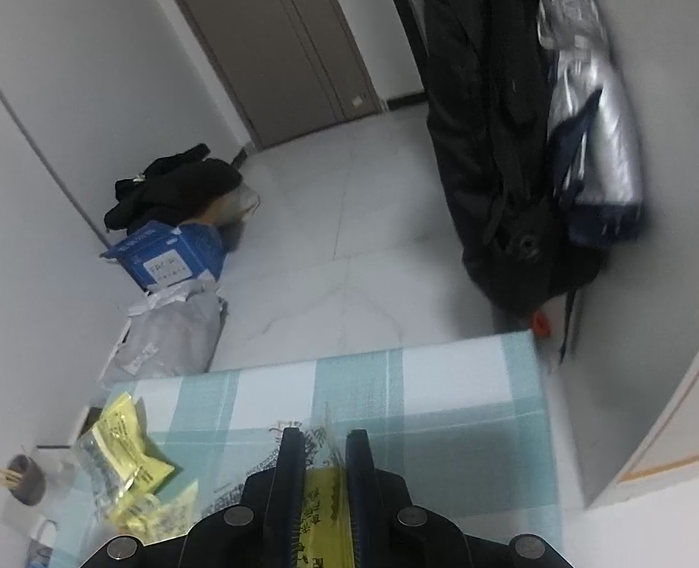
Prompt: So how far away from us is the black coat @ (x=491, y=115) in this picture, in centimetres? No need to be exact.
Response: Around 29 cm

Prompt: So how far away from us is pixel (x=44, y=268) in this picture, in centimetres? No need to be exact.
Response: Around 89 cm

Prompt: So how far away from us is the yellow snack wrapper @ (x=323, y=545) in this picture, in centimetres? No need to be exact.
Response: Around 8 cm

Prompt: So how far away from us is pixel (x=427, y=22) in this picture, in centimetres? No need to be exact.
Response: Around 27 cm

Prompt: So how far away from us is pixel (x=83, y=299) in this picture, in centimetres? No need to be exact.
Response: Around 102 cm

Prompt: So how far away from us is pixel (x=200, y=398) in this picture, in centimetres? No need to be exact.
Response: Around 32 cm

